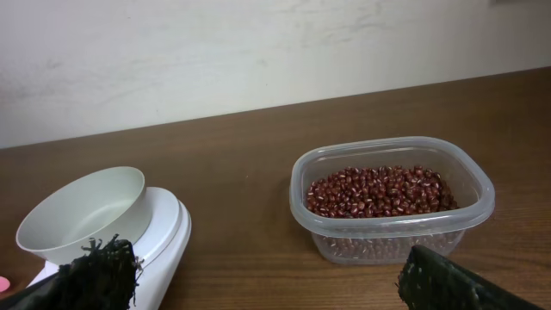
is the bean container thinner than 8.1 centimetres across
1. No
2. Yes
1. No
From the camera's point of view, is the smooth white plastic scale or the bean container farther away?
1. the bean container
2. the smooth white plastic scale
2. the smooth white plastic scale
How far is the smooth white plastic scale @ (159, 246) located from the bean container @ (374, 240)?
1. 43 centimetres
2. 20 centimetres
2. 20 centimetres
